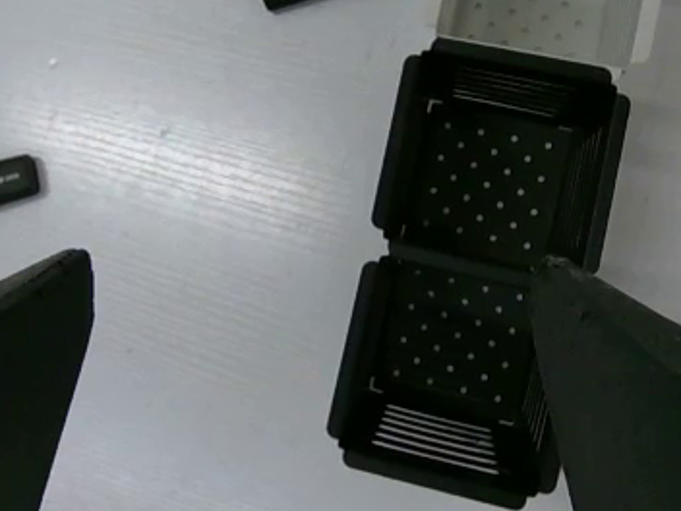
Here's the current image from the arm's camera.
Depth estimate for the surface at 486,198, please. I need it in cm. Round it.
39 centimeters.

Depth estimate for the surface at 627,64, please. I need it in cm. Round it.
28 centimeters.

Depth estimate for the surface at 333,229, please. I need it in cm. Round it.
40 centimeters.

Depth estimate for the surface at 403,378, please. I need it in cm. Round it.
39 centimeters.

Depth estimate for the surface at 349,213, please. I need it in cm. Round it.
40 centimeters.

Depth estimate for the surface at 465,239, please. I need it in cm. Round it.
39 centimeters.

